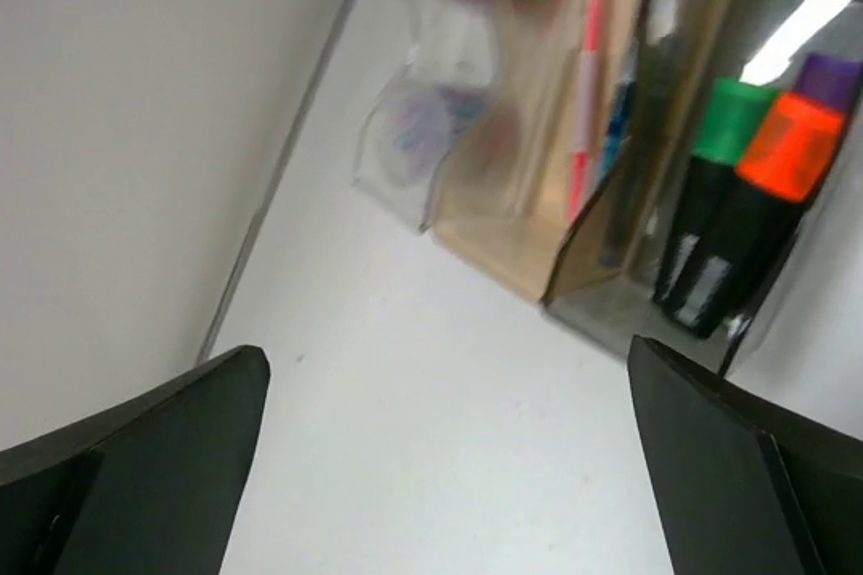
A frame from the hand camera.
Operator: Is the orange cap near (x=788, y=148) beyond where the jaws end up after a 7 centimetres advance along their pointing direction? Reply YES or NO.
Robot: YES
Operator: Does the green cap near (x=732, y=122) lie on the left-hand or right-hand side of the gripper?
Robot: The answer is right.
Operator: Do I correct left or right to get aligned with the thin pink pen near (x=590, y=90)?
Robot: Easy: right.
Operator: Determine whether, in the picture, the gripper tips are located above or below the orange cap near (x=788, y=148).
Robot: In the picture, the gripper tips are below the orange cap near (x=788, y=148).
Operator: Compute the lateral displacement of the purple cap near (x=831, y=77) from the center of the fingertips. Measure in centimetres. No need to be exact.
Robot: About 14 centimetres to the right.
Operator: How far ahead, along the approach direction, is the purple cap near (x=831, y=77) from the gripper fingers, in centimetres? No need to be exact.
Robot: I'd say 12 centimetres.
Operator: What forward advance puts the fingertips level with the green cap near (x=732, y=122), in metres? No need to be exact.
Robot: 0.13 metres from the fingertips.
